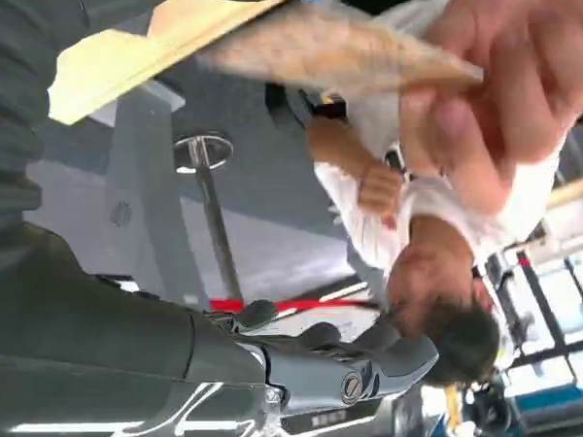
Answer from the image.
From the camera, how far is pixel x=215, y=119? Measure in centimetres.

Estimated at 204.3 centimetres.

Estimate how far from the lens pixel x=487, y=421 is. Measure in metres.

About 1.783 metres.

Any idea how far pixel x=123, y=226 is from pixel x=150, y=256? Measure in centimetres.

I get 17.1 centimetres.

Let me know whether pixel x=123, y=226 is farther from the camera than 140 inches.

No.

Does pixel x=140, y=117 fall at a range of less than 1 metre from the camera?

No.

